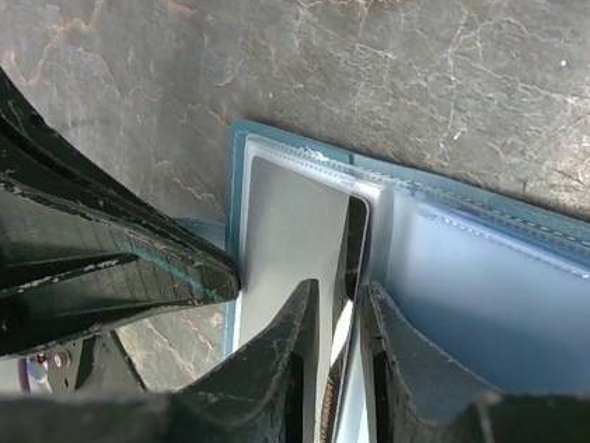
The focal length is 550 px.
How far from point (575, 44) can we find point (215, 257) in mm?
126

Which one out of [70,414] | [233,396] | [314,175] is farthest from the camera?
[314,175]

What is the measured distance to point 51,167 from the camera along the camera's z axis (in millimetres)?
175

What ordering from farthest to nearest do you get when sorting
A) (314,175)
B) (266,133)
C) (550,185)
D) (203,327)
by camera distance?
1. (203,327)
2. (266,133)
3. (314,175)
4. (550,185)

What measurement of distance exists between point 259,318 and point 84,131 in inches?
6.81

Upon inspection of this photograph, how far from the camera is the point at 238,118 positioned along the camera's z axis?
0.644 feet

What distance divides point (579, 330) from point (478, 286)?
0.078 ft

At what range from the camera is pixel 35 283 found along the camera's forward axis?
0.571ft

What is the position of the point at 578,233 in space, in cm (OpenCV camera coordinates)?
(5.9, 0.2, 10.8)

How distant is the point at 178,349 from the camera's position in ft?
0.840

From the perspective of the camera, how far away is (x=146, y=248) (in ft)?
0.586

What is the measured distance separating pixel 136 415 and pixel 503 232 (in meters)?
0.100

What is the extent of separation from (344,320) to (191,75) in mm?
117

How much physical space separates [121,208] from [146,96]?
0.283 ft

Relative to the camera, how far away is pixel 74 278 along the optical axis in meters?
0.182

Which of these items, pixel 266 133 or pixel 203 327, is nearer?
pixel 266 133

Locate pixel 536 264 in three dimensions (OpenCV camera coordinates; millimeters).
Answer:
(50, 9, 109)

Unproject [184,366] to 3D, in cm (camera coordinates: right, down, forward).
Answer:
(-5.0, 6.6, 25.4)

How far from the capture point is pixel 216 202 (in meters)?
0.214

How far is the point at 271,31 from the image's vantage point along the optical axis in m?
0.177

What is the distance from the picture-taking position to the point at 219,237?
213 mm

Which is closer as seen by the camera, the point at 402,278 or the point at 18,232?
the point at 402,278

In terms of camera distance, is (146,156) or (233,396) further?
(146,156)
